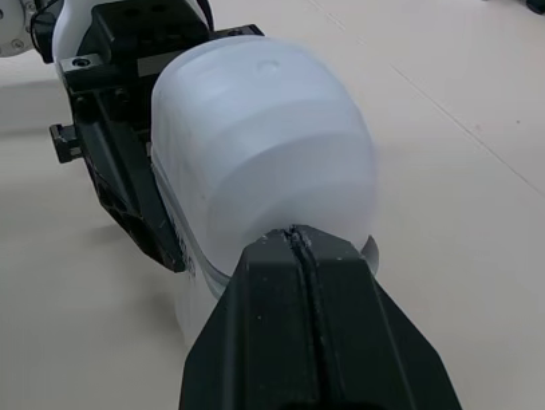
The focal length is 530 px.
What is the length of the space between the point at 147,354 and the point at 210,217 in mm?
108

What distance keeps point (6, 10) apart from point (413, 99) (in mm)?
244

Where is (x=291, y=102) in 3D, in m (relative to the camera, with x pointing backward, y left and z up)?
(-0.106, -0.004, 0.021)

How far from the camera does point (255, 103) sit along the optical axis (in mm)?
106

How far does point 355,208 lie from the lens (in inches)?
4.07

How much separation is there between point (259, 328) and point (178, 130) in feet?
0.205

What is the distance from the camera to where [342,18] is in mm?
444

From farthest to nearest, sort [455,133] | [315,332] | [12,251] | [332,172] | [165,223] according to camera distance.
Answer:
1. [455,133]
2. [12,251]
3. [165,223]
4. [332,172]
5. [315,332]

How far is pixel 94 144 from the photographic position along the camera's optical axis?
0.558ft

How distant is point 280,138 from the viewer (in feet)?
0.330

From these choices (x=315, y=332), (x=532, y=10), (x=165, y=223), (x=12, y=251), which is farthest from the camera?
(x=532, y=10)

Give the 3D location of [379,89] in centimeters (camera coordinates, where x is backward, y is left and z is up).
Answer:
(-35.4, -7.1, 7.7)

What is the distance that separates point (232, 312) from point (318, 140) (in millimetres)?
45

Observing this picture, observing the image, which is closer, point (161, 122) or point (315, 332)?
point (315, 332)

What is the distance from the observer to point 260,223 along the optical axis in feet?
0.319

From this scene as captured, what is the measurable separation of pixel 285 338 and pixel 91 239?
0.190m

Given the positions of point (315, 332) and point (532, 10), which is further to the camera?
point (532, 10)

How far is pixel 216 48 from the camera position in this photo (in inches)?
4.71

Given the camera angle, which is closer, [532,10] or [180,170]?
[180,170]

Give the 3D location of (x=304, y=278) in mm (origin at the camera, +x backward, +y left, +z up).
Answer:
(-75, -4, -10)

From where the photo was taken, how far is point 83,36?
0.643 ft

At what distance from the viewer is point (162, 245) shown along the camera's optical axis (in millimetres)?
139
